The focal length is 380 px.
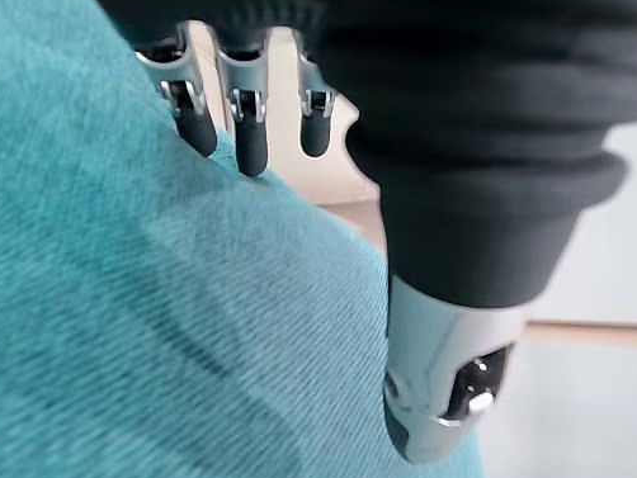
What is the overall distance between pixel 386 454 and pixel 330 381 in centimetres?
3.1

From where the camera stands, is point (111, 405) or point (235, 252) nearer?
point (111, 405)

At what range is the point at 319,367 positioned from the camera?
0.117 metres

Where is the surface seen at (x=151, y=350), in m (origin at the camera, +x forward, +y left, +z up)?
(0.093, 0.041, -0.027)

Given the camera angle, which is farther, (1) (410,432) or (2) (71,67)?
(2) (71,67)

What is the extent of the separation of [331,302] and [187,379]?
0.055m

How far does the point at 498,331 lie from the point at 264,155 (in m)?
0.124

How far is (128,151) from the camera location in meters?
0.118

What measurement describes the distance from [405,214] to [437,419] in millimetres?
51

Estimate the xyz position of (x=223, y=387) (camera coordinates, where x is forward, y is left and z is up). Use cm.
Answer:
(9.8, 2.4, -3.8)

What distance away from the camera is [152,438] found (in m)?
0.085

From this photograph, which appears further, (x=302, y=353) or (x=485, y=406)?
(x=302, y=353)

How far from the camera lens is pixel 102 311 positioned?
9.1 centimetres

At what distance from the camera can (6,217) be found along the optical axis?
0.091 m

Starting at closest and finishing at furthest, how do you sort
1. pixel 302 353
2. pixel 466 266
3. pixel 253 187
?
pixel 466 266 < pixel 302 353 < pixel 253 187

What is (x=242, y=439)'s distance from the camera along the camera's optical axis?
9.5cm

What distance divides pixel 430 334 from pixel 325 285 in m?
0.065

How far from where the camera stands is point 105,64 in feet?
0.437

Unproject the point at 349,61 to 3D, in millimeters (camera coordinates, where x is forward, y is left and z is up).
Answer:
(54, -4, 25)

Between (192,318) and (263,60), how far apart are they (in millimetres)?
89

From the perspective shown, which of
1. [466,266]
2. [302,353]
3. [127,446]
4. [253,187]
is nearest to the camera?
[466,266]

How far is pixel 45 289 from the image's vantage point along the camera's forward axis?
0.283ft

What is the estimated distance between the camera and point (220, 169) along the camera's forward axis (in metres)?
0.143
